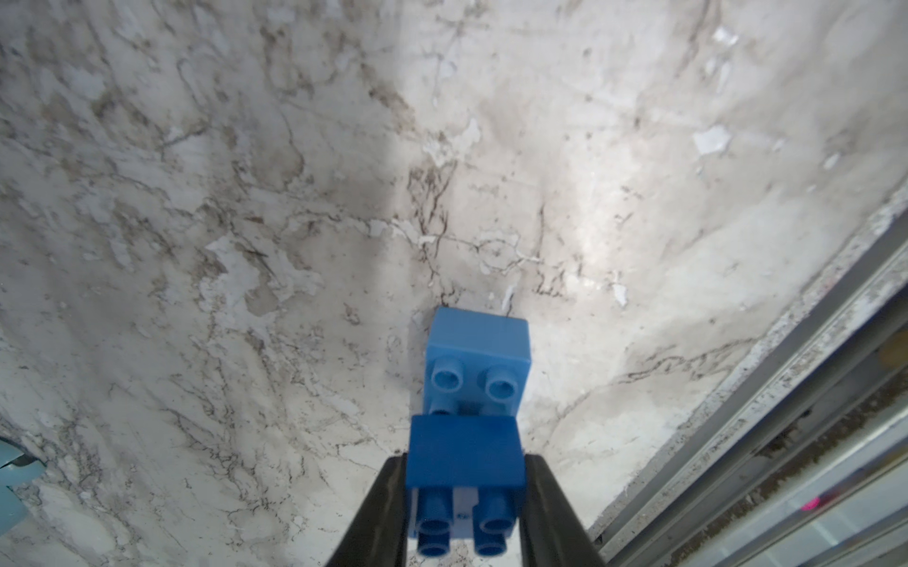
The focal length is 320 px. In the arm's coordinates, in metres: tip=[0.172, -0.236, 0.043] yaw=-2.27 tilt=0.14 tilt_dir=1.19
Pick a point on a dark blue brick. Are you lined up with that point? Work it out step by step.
Dark blue brick: pixel (467, 441)
Spot straight below the gripper: (458, 469)
Gap right in the image: about 0.003 m
Gap up in the image: about 0.015 m
Image right, in the arm's axes = (cos(yaw), sin(yaw)) = (cos(-2.27), sin(-2.27)) = (-0.644, -0.765)
Image up, in the arm's axes = (-sin(yaw), cos(yaw)) = (0.765, -0.644)
Move = gap right * image right + gap up * image up = 0.003 * (-0.644, -0.765) + 0.015 * (0.765, -0.644) = (0.010, -0.012) m
Target = tip + move = (0.172, -0.236) + (0.010, -0.012) = (0.182, -0.248) m
Length of the move = sqrt(0.010^2 + (-0.012)^2) = 0.016 m
Lined up (within 0.02 m)? 0.016 < 0.02, so yes
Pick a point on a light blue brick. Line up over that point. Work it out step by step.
Light blue brick: pixel (479, 354)
Spot straight below the gripper: (458, 469)
Gap right in the image: about 0.005 m
Gap up in the image: about 0.030 m
Image right, in the arm's axes = (cos(yaw), sin(yaw)) = (cos(-2.27), sin(-2.27)) = (-0.644, -0.765)
Image up, in the arm's axes = (-sin(yaw), cos(yaw)) = (0.765, -0.644)
Move = gap right * image right + gap up * image up = 0.005 * (-0.644, -0.765) + 0.030 * (0.765, -0.644) = (0.020, -0.023) m
Target = tip + move = (0.172, -0.236) + (0.020, -0.023) = (0.192, -0.259) m
Length of the move = sqrt(0.020^2 + (-0.023)^2) = 0.030 m
Already lined up (within 0.02 m)? 0.030 >= 0.02, so no
